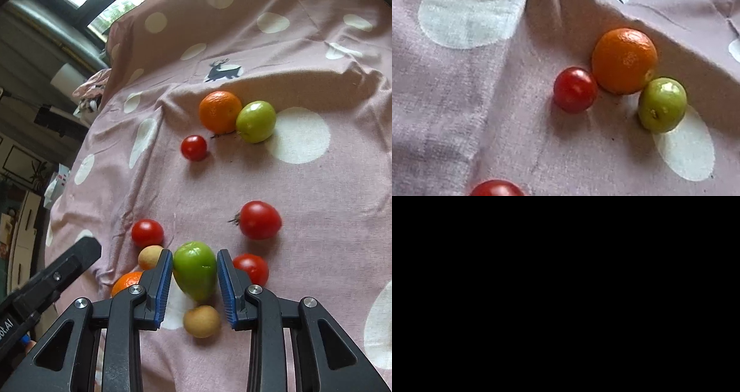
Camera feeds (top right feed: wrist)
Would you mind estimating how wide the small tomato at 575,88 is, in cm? Probably around 2.7 centimetres.
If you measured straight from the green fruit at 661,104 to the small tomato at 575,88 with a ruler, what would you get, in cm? Just about 6.2 centimetres.
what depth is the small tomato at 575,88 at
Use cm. I'd estimate 22.8 centimetres.
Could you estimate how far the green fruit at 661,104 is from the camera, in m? Maybe 0.244 metres.
